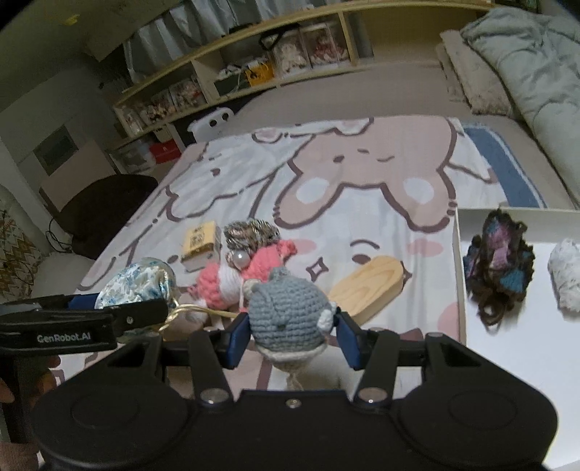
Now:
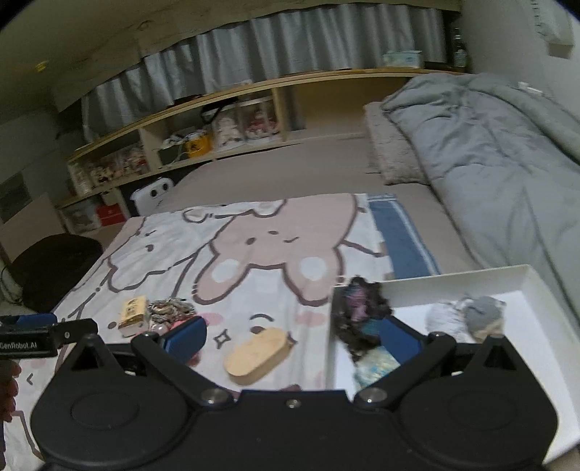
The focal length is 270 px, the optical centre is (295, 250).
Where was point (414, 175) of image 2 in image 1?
[502, 107]
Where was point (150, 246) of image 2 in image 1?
[216, 171]
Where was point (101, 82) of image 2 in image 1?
[143, 24]
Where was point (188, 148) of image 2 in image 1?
[248, 76]
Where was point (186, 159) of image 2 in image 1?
[246, 88]
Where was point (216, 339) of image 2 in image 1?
[310, 270]
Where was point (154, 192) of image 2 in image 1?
[213, 122]
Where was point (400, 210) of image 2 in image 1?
[499, 139]
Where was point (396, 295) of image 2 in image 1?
hidden
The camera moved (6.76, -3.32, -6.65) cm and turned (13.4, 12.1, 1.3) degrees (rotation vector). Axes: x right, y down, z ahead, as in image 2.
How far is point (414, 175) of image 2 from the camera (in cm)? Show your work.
In image 1: (502, 107)
Lens distortion: too large to triangulate
Depth: about 71.4 cm
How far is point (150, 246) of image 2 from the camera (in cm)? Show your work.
In image 1: (216, 171)
Lens distortion: too large to triangulate
Depth: about 61.2 cm
